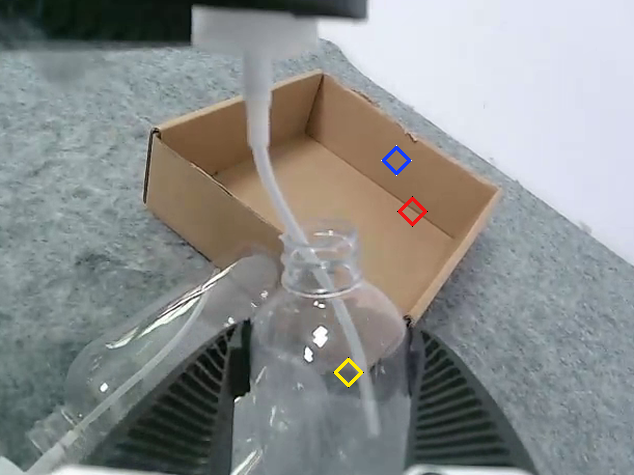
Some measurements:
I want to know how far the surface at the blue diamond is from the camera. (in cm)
About 33.5 cm.
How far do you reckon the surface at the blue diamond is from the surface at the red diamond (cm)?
Looks like 3.9 cm.
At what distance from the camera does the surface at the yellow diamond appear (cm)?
Around 11.5 cm.
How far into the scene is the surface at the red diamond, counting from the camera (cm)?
I'd say 34.4 cm.
